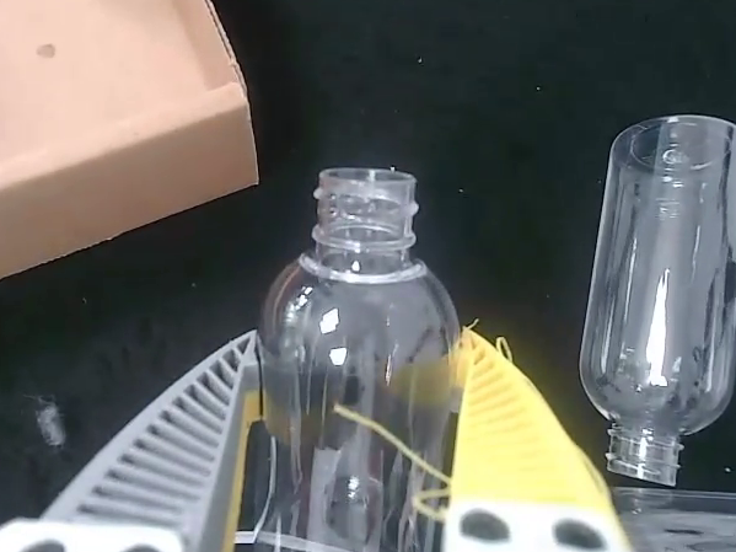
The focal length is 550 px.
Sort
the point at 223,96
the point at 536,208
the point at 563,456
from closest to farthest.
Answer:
the point at 563,456
the point at 223,96
the point at 536,208

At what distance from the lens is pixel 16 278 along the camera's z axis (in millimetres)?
240

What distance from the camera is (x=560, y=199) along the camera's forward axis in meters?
0.26

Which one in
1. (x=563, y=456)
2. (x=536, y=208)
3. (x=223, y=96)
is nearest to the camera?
(x=563, y=456)

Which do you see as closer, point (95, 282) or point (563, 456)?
point (563, 456)

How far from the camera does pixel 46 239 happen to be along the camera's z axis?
8.57 inches

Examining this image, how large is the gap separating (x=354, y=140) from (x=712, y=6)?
0.23 m

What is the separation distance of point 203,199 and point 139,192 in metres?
0.03

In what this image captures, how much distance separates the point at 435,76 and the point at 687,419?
0.676ft

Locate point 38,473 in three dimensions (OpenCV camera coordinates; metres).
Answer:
(-0.125, 0.075, 0.209)

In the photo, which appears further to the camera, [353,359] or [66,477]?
[66,477]

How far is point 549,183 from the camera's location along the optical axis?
267 millimetres

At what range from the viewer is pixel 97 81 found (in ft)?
0.89

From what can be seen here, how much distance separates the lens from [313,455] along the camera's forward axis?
0.11m

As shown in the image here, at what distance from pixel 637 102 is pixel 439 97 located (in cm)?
10.2

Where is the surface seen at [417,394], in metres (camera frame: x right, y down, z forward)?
(0.010, 0.024, 0.111)

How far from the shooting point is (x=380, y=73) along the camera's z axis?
0.29 m

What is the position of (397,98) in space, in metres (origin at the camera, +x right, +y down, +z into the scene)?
(0.015, -0.092, 0.288)

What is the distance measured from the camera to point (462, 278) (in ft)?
0.80

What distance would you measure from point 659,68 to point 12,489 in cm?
35.8

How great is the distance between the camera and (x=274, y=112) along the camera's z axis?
0.923 feet

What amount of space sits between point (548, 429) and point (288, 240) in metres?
0.17

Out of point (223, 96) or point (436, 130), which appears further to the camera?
point (436, 130)
